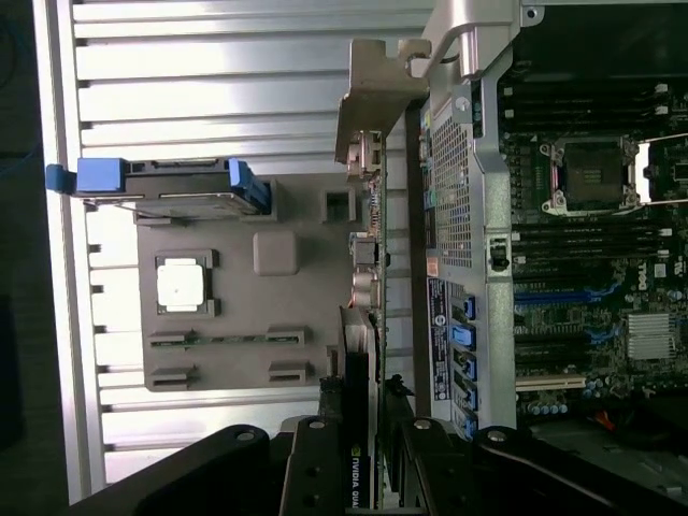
<question>Find the depth of the spot at pixel 96,273. Report lengths in mm. A rough figure will do. Use a full sentence.</question>
<answer>Relative to the camera, the spot at pixel 96,273 sits at a depth of 418 millimeters.</answer>
<question>Tell me how far into the scene the spot at pixel 170,470 sits, measured from the camera. Report lengths in mm. A rough figure will do. Use a full sentence.</question>
<answer>From the viewpoint of this photo, the spot at pixel 170,470 is 86 millimeters away.</answer>
<question>What distance separates the spot at pixel 617,372 from the spot at pixel 366,333? Report lengths in mm. A rough figure will do. Use a full sentence.</question>
<answer>The 3D distance between the spot at pixel 617,372 and the spot at pixel 366,333 comes to 387 millimeters.</answer>
<question>What distance is the spot at pixel 617,372 from the camera at? Report lengths in mm. A rough figure will do. Use a full sentence.</question>
<answer>The camera depth at the spot at pixel 617,372 is 415 millimeters.</answer>
<question>Give me the range from the camera to the spot at pixel 557,224. Report lengths in mm. A rough figure will do. Use a full sentence.</question>
<answer>Relative to the camera, the spot at pixel 557,224 sits at a depth of 407 millimeters.</answer>
<question>how far away is the spot at pixel 366,333 from the camera in this shot
Report lengths in mm. A rough figure will do. Use a full sentence.</question>
<answer>The distance from the camera to the spot at pixel 366,333 is 145 millimeters.</answer>
<question>I'd like the distance from the camera to the spot at pixel 602,260. Report lengths in mm. A rough figure will do. Use a full sentence.</question>
<answer>Seen from the camera, the spot at pixel 602,260 lies at a depth of 410 millimeters.</answer>
<question>How far away does the spot at pixel 33,275 sit from the point where this was shot? Report lengths in mm. A rough figure will do. Use a full sentence.</question>
<answer>The distance from the camera to the spot at pixel 33,275 comes out to 1325 millimeters.</answer>
